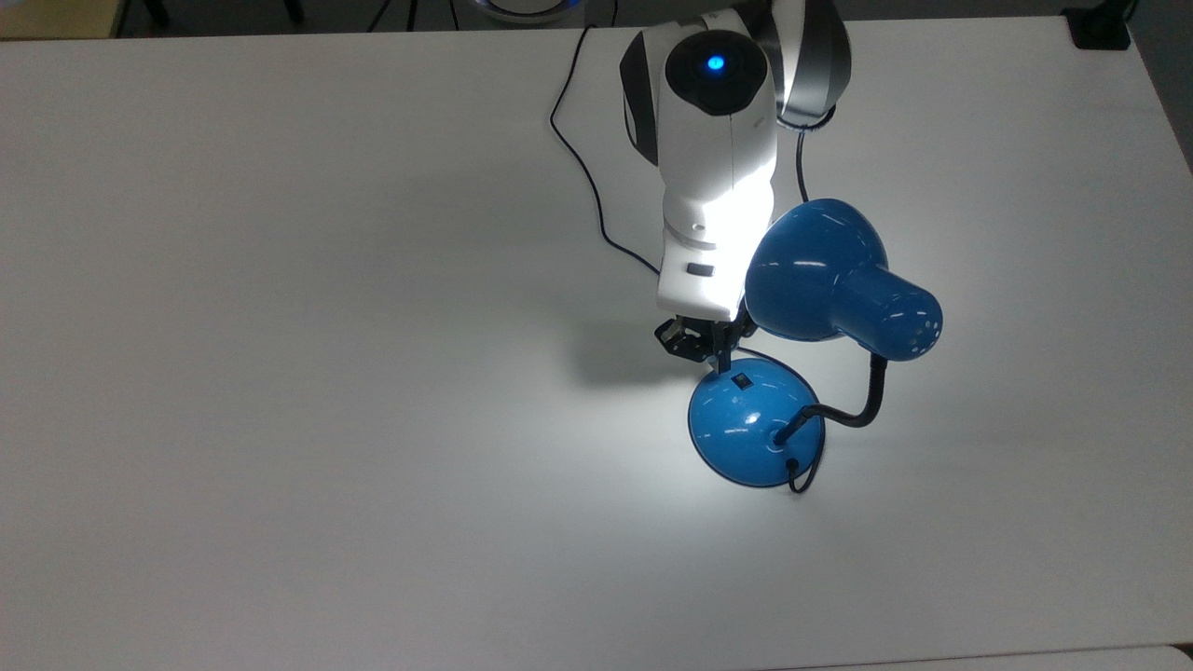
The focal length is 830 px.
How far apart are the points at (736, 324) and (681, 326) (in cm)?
5.7
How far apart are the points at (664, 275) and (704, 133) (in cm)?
12.8
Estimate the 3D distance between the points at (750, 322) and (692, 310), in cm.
17.1
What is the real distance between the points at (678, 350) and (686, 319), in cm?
3.9
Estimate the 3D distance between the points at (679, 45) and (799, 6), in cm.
12.4
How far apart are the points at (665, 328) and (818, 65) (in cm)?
26.4
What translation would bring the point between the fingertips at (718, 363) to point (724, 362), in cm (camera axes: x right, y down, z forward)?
0.4, -0.1, -1.6
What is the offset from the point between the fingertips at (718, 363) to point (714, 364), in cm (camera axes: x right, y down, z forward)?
-0.6, 0.0, -1.6
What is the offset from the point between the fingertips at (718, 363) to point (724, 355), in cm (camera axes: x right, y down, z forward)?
0.3, -0.9, -2.6
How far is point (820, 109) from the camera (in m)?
0.661
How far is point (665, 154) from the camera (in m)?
0.602
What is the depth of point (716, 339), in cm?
78.1
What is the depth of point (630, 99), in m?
0.640
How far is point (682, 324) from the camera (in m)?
0.756
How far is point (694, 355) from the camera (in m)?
0.793
